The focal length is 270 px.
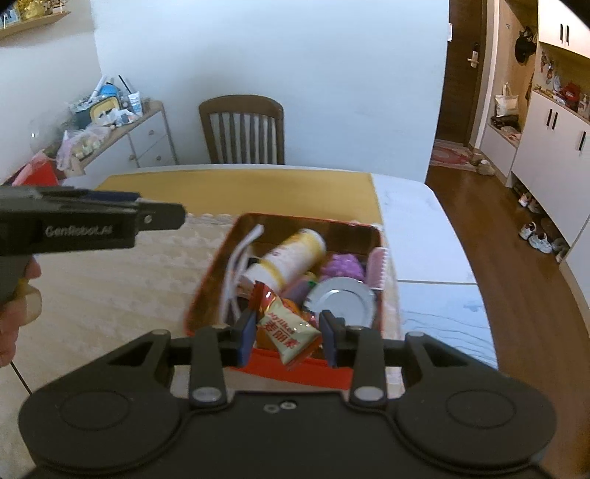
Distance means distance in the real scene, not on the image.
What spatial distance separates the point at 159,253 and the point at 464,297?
45.4 cm

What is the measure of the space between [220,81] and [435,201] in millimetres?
1035

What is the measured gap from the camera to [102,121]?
2.765 feet

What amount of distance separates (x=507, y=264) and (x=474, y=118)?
182.1cm

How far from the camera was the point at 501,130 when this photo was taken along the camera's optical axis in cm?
185.6

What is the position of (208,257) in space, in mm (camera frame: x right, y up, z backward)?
(-117, -8, -387)

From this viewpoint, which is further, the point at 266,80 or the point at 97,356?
the point at 266,80

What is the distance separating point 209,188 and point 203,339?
1.571ft

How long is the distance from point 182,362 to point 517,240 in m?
2.11

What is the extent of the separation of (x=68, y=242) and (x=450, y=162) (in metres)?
2.74

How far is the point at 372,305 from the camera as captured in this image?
259 millimetres

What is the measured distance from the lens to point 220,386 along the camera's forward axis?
0.197ft

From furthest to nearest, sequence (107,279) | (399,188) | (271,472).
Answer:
(399,188)
(107,279)
(271,472)

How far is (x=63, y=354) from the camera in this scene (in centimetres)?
26.7

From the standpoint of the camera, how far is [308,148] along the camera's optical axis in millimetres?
1222

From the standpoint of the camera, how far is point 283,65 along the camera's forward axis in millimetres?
949

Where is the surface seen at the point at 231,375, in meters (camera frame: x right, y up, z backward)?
(-0.060, -0.130, -0.264)

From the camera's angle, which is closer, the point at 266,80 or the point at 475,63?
the point at 266,80

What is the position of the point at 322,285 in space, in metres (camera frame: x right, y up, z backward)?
(0.033, -0.032, -0.265)

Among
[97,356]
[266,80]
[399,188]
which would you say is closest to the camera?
[97,356]

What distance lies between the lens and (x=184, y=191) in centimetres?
52.2

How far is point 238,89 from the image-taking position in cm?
104.5

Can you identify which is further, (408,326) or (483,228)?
(483,228)
